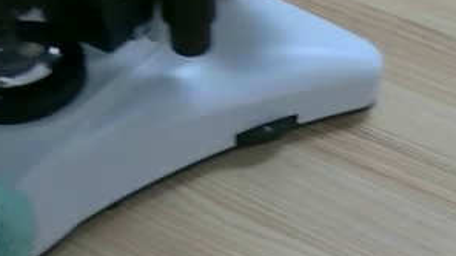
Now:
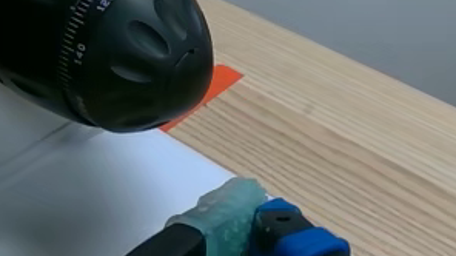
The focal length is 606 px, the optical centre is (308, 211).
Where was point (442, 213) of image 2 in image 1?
[449, 49]
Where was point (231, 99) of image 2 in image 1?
out of view
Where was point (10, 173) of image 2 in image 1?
hidden
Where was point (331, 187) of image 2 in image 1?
[371, 38]
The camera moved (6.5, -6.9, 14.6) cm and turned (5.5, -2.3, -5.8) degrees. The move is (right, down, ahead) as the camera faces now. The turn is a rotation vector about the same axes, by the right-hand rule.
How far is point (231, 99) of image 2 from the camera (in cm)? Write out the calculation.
Same point in image 1: out of view, so can't triangulate
Depth by eye ≈ 36.8 cm
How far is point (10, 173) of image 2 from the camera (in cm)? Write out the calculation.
Same point in image 1: hidden, so can't triangulate
Depth by eye ≈ 21.1 cm
